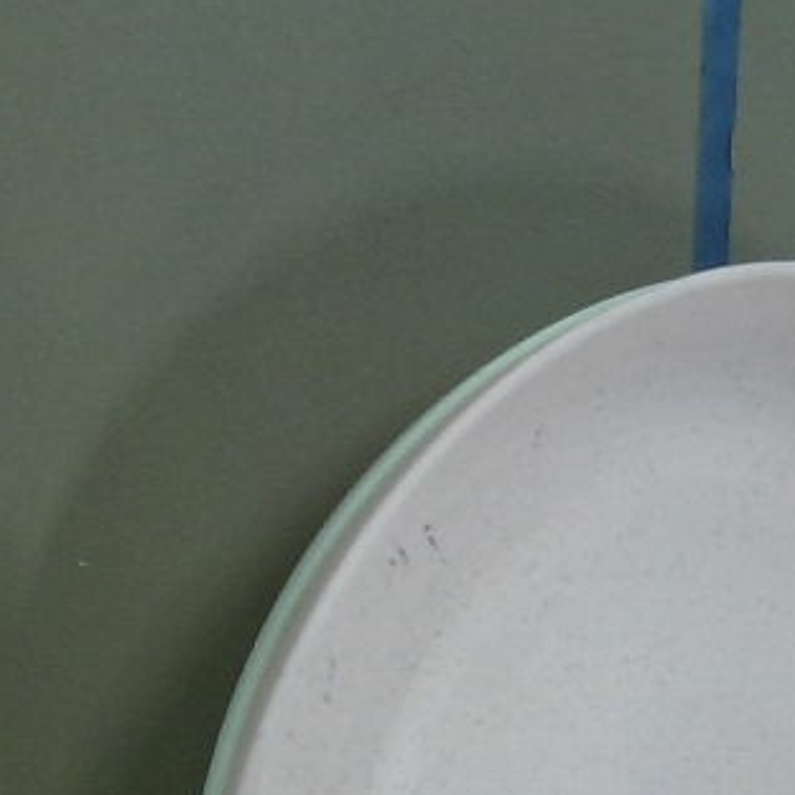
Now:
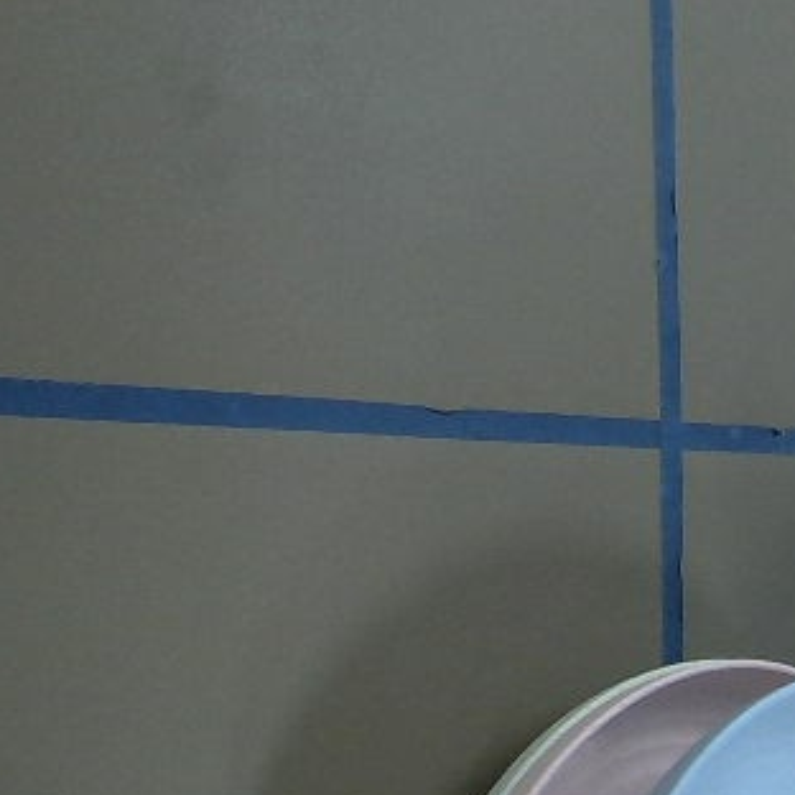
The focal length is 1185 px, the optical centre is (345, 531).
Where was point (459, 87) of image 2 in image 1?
out of view
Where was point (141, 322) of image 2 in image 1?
out of view
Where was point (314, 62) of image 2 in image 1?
out of view
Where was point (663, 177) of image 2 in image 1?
out of view
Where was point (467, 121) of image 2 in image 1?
out of view
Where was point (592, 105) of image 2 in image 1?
out of view
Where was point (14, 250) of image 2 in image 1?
out of view
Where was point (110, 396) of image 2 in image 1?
out of view
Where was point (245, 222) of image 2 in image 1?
out of view
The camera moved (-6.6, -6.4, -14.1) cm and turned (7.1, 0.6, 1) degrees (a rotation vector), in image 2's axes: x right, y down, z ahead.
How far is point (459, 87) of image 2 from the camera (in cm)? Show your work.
Same point in image 1: out of view, so can't triangulate
Depth by eye ≈ 38.1 cm
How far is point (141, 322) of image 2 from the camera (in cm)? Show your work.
Same point in image 1: out of view, so can't triangulate
Depth by eye ≈ 32.9 cm
